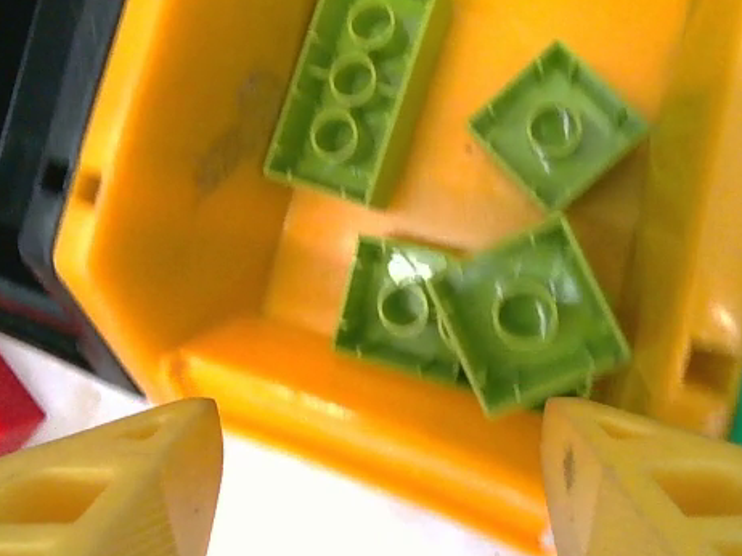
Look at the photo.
> Does the lime green lego seen at (375, 36) fall inside a 2cm band around the gripper's pointing axis? (Note: this means at most that distance away.)
No.
> Tell me whether the lime green lego seen at (375, 36) needs to go down or up in the image to reach the lime eight-stud brick seen at (389, 325).
Down.
